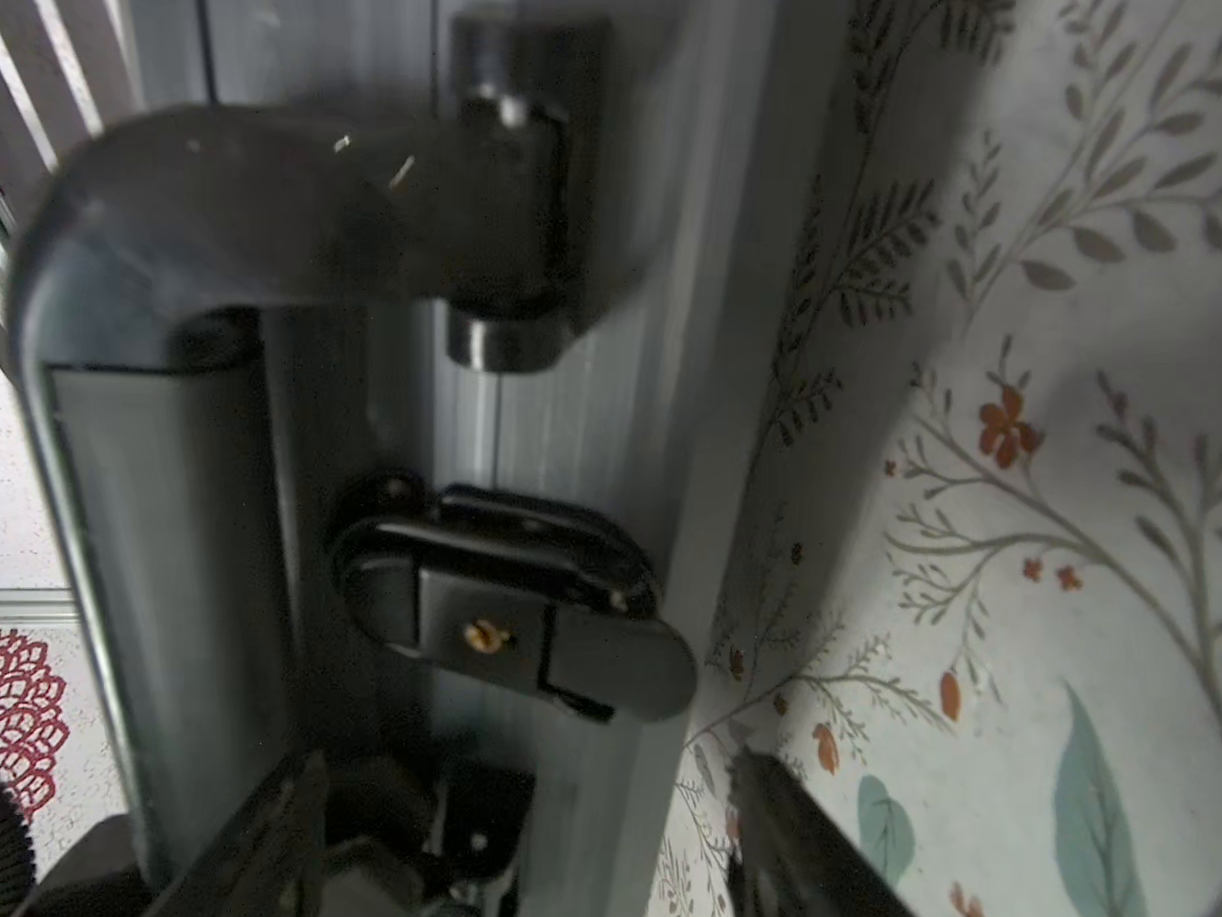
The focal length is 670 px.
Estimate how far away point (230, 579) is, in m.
0.092
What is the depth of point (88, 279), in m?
0.075
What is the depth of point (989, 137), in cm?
12.5
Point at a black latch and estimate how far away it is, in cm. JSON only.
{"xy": [506, 587], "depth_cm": 10.0}
